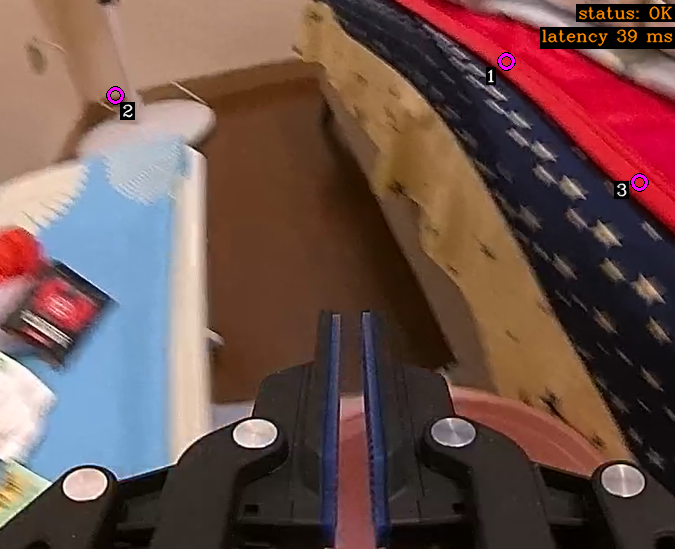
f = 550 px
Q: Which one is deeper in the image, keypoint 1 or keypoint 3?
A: keypoint 1
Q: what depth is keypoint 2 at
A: 153.4 centimetres
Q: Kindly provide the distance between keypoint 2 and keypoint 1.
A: 145.7 centimetres
